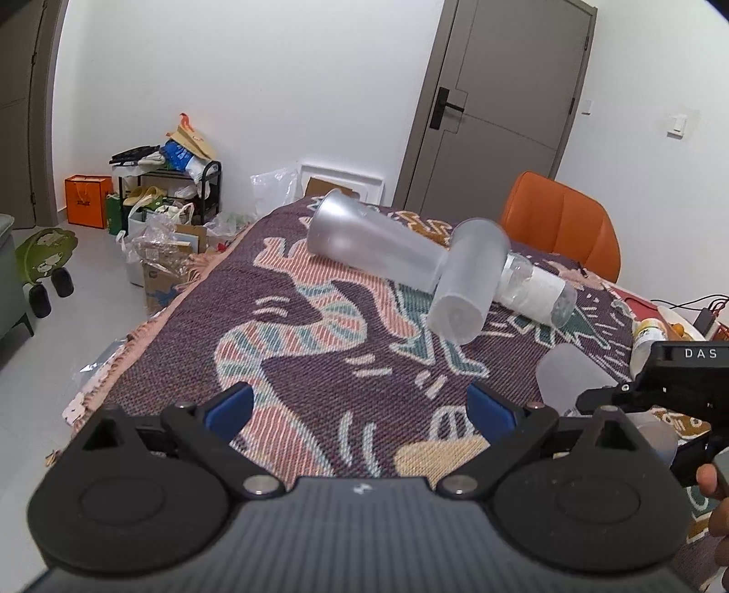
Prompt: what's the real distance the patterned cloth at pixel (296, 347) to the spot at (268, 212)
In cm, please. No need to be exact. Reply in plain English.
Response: 150 cm

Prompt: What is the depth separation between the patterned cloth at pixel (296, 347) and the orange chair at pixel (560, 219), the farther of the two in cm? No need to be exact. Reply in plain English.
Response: Something like 61 cm.

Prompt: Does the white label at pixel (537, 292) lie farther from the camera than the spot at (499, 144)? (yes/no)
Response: No.

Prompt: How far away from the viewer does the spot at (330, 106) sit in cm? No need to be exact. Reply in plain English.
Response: Roughly 153 cm from the viewpoint.

